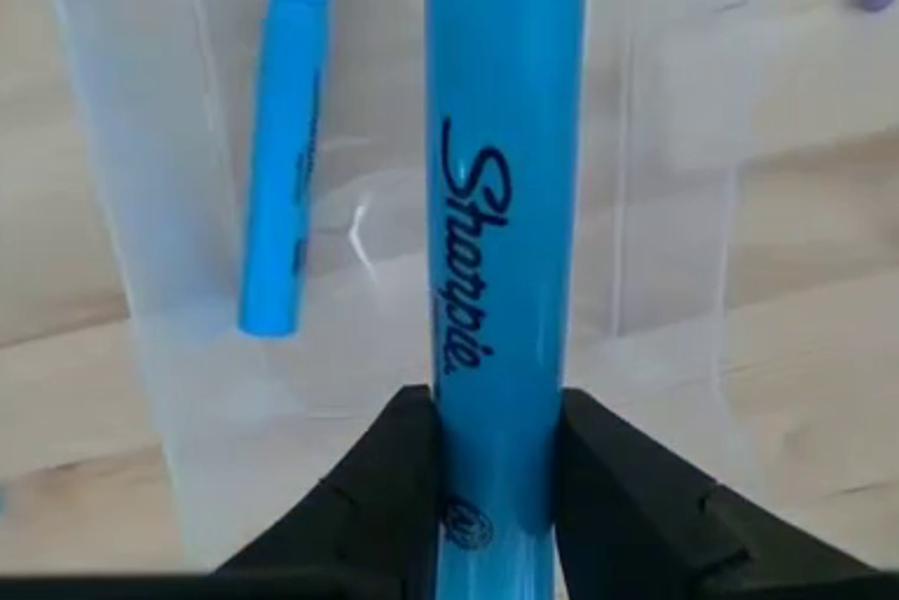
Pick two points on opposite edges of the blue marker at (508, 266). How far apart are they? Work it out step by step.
Real span ≈ 1.6 cm
Endpoints: (431, 266), (570, 266)
Apparent span = 570 − 431 = 139 px
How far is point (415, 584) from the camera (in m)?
0.065
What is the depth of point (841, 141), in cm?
23.8
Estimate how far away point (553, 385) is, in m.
0.093
